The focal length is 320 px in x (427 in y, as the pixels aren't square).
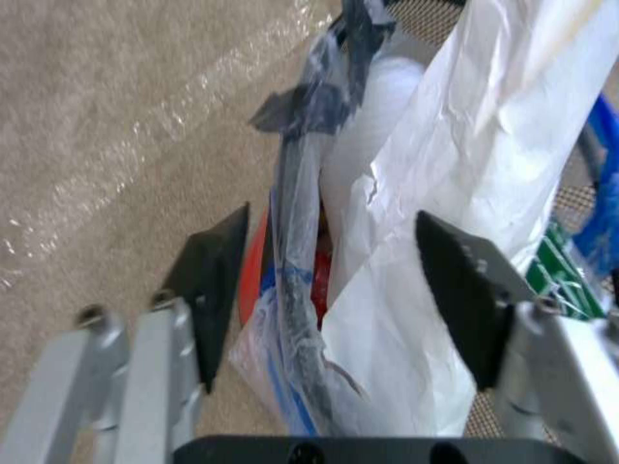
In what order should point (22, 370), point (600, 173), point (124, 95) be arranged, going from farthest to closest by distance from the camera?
point (124, 95) → point (22, 370) → point (600, 173)

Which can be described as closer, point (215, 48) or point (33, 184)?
point (33, 184)

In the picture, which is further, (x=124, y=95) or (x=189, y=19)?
(x=189, y=19)

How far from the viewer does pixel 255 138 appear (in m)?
0.43

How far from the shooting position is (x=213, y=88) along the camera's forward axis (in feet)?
1.37

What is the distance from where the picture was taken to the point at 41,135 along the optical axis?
341 mm

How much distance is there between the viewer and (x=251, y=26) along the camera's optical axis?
0.46 meters

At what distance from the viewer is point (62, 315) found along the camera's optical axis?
0.32 meters

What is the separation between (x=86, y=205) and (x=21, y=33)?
165 millimetres

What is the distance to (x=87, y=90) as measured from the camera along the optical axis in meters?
0.36

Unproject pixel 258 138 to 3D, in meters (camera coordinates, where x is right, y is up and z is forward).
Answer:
(-0.067, 0.094, 0.432)

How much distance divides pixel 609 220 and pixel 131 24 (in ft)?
1.60

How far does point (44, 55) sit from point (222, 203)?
0.23 metres

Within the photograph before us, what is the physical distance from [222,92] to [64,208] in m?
0.21

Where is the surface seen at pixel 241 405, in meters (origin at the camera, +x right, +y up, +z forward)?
(-0.074, -0.147, 0.351)

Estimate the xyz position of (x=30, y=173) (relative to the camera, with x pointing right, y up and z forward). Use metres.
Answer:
(-0.292, 0.045, 0.331)

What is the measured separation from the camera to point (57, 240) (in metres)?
0.33

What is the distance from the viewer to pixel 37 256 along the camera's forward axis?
0.32m

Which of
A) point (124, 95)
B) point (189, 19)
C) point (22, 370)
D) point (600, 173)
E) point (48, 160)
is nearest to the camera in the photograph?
point (600, 173)

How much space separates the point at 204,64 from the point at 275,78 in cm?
9.8

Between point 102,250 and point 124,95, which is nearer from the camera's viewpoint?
point 102,250

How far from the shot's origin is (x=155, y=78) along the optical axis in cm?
39.3

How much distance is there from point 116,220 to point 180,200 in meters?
0.07
